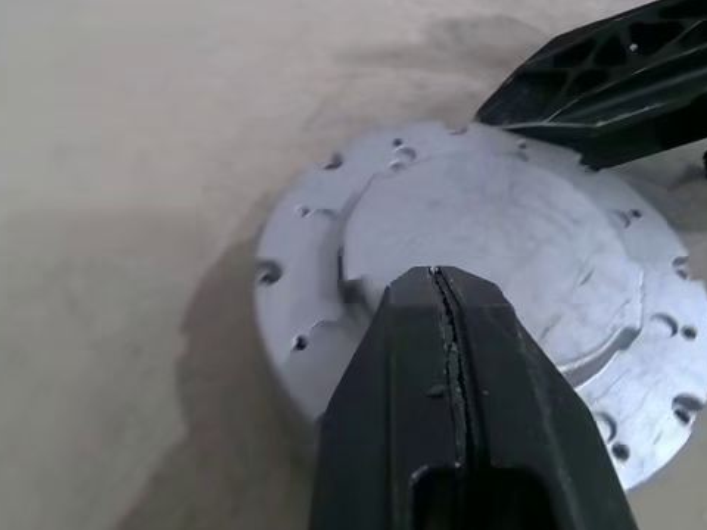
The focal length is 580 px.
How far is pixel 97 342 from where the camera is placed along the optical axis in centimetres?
14.1

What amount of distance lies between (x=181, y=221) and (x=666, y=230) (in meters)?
0.122

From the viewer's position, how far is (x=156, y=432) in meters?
0.129

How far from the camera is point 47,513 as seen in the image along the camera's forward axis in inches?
4.71

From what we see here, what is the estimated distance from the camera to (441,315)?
76 mm

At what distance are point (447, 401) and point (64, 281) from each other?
0.400ft

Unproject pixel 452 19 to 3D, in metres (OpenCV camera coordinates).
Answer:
(0.040, -0.099, 0.229)

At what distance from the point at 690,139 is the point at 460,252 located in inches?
3.21

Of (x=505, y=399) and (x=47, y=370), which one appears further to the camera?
(x=47, y=370)

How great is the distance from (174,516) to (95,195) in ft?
0.308

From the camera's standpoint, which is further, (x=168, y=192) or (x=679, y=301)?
(x=168, y=192)

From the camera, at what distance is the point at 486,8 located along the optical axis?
0.766ft

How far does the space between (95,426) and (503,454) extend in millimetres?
103

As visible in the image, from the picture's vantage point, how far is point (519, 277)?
10.9cm

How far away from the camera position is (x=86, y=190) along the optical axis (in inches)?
6.68

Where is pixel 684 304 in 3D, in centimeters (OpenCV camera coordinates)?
(6.4, 0.8, 11.0)

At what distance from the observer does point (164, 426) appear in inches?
5.10

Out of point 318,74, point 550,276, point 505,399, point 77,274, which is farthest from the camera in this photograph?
point 318,74

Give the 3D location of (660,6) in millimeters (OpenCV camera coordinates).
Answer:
(71, -60, 127)

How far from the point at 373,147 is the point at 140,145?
0.087m

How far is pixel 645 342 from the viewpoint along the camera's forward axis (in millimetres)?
106

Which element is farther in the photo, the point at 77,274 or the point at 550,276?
the point at 77,274

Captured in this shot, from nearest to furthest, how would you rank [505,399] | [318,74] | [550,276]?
[505,399], [550,276], [318,74]
